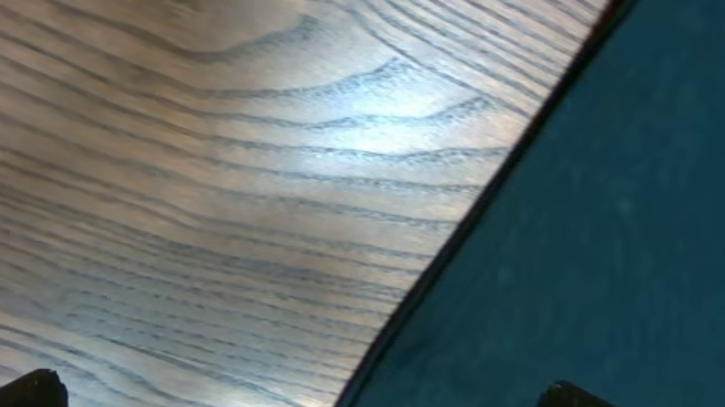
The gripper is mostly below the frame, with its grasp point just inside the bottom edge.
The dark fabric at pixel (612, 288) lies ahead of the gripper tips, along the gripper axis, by 3.4 in.
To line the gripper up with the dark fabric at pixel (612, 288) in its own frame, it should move 4.6 in to the right and 1.3 in down.
